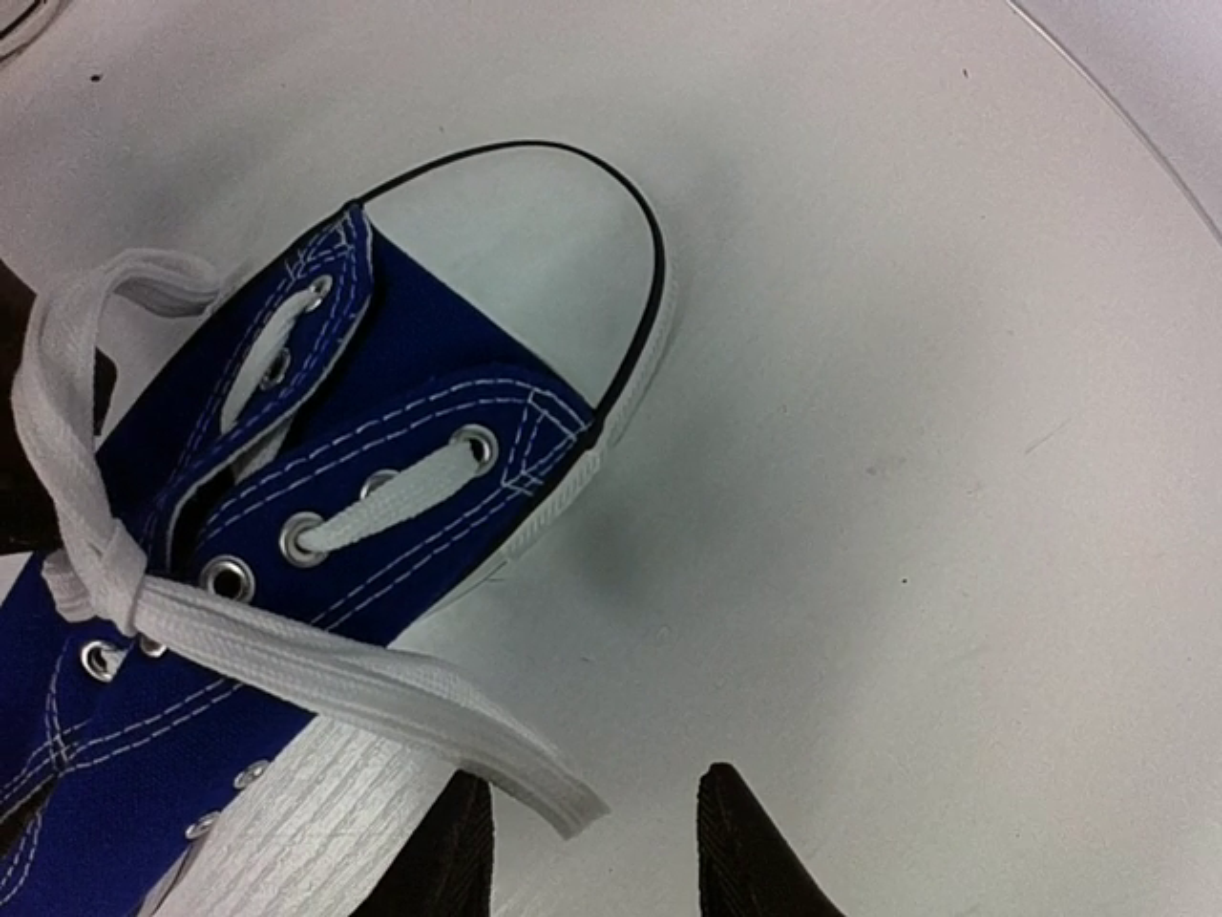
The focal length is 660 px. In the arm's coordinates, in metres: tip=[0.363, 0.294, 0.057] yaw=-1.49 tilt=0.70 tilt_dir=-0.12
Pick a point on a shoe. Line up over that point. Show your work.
Shoe: at (371, 428)
Going straight down, the gripper lands at: (566, 723)
Gap right in the picture: about -0.039 m
Gap up in the picture: about 0.058 m
Picture right, in the arm's axes = (cos(yaw), sin(yaw)) = (cos(-1.49), sin(-1.49)) = (0.081, -0.997)
Picture up, in the arm's axes = (-sin(yaw), cos(yaw)) = (0.997, 0.081)
Move = gap right * picture right + gap up * picture up = -0.039 * (0.081, -0.997) + 0.058 * (0.997, 0.081) = (0.055, 0.044) m
Target = tip + move = (0.363, 0.294) + (0.055, 0.044) = (0.418, 0.338) m
Length of the move = sqrt(0.055^2 + 0.044^2) = 0.070 m
Already lined up (within 0.02 m)? 0.070 >= 0.02, so no
